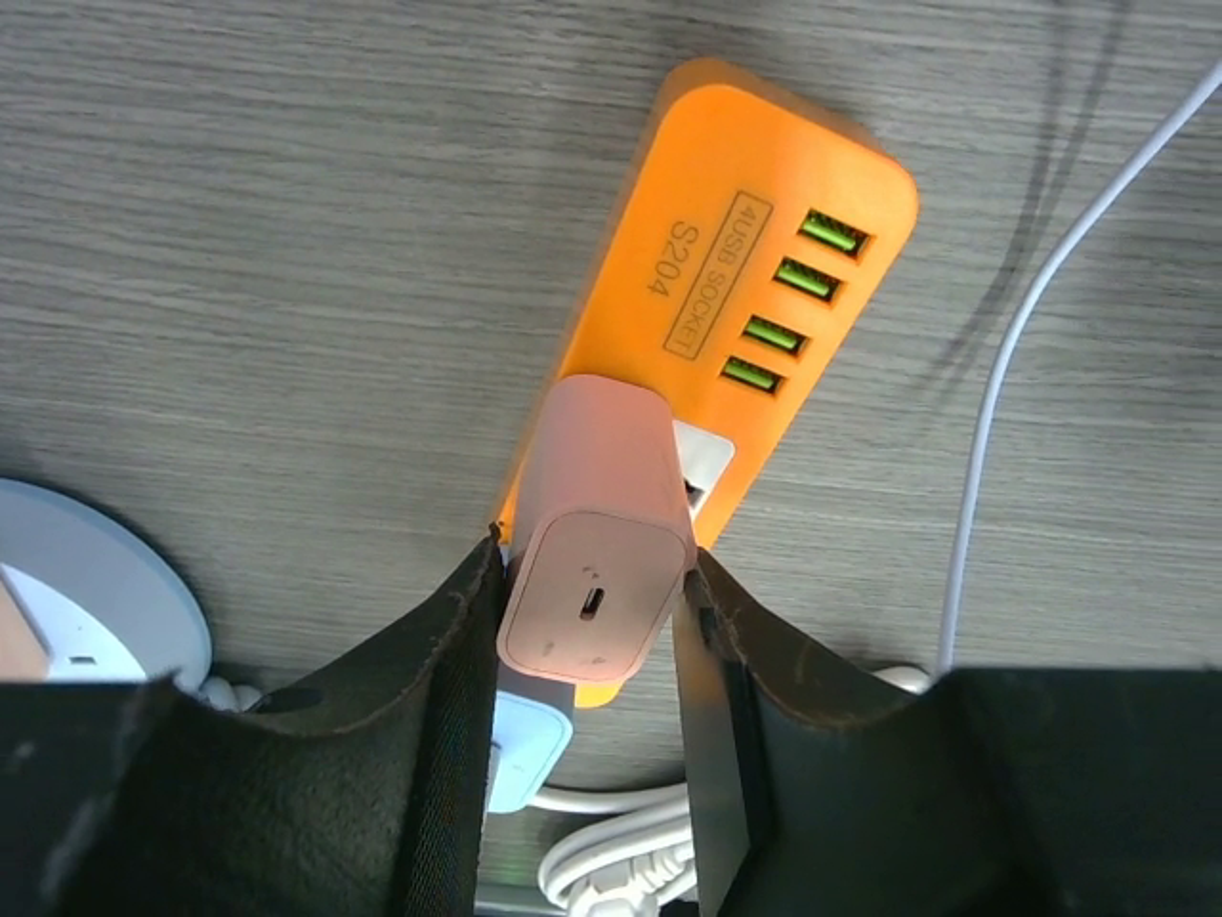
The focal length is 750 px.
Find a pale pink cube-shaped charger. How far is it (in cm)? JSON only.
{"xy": [608, 497], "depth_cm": 11.9}
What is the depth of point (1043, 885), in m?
0.034
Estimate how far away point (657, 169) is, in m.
0.127
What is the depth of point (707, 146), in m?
0.125
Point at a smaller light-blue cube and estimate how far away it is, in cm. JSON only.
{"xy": [526, 746], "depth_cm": 15.6}
